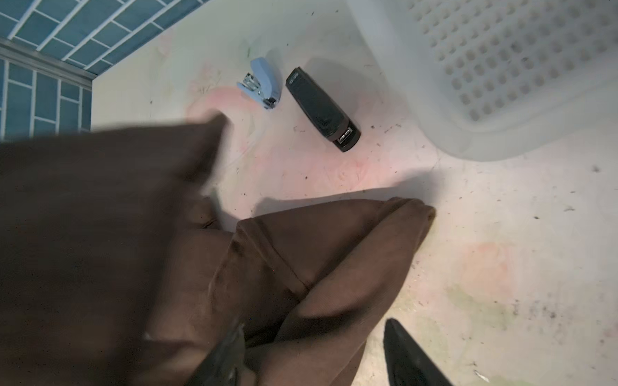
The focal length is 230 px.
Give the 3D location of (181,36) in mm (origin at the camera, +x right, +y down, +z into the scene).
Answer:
(-237, -272, 443)

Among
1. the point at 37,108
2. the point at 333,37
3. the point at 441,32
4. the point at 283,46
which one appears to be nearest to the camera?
the point at 441,32

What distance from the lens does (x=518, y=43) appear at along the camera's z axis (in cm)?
19.7

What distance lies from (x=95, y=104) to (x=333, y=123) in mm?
709

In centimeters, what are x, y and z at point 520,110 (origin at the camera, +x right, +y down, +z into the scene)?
(17.7, -6.5, 19.5)

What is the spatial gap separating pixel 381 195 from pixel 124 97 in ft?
1.995

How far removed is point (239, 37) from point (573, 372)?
0.503m

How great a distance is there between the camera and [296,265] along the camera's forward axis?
10.35 inches

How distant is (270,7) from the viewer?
33.9 cm

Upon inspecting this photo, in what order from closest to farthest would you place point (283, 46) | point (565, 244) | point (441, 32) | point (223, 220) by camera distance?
1. point (565, 244)
2. point (441, 32)
3. point (283, 46)
4. point (223, 220)

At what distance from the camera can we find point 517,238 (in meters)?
0.193

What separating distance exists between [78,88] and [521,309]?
930 mm

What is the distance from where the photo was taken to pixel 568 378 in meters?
0.173

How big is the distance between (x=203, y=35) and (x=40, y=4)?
35.9cm

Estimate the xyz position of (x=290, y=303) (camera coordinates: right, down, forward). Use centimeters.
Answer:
(-2.1, 11.7, 26.4)

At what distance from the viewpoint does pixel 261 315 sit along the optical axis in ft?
0.876

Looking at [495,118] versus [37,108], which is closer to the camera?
[495,118]

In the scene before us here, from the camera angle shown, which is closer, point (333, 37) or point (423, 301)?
point (423, 301)

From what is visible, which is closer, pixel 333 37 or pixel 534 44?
pixel 534 44

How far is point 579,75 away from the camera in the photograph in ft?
0.587

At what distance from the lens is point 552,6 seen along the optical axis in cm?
18.7

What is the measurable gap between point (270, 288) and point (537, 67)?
31.7cm

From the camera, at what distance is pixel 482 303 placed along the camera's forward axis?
0.659ft
